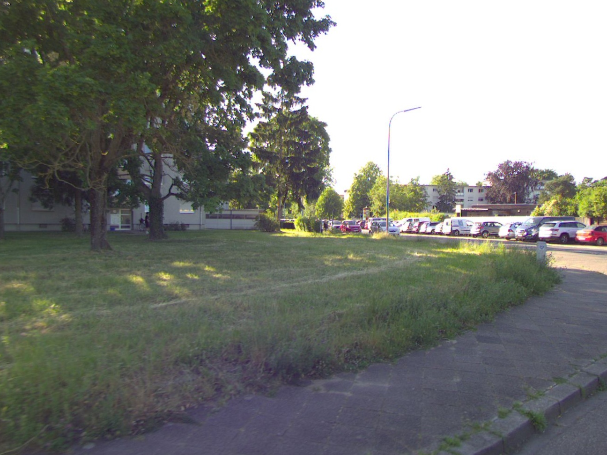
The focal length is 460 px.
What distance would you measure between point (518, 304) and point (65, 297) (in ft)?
23.8

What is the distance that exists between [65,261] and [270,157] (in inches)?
1302

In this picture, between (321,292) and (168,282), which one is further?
(168,282)

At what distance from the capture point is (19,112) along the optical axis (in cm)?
1034

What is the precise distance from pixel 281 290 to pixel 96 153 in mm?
10407

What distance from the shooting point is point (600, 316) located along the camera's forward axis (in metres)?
7.07

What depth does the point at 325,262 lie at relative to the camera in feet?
40.0

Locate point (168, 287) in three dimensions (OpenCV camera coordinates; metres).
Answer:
(-2.34, 1.00, 8.08)

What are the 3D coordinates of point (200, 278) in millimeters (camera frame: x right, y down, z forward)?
(-2041, 966, 9225)

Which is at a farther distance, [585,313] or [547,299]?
[547,299]

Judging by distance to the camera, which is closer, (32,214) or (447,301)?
(447,301)

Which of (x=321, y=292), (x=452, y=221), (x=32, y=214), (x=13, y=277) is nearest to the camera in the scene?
(x=321, y=292)

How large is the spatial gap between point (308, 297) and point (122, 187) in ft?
84.3

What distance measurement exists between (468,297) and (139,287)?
5518mm

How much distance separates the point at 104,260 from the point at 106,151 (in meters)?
4.57

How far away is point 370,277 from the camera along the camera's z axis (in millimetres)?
9319

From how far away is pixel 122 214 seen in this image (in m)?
44.0

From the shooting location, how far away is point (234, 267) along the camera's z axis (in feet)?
37.3

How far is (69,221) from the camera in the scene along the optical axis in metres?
39.4

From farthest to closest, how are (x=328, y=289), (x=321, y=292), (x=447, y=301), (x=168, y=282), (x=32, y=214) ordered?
(x=32, y=214), (x=168, y=282), (x=328, y=289), (x=321, y=292), (x=447, y=301)

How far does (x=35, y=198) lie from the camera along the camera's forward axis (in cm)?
3952

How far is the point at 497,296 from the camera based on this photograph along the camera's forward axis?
284 inches

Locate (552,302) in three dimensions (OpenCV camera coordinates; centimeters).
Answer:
(427, 124, 798)
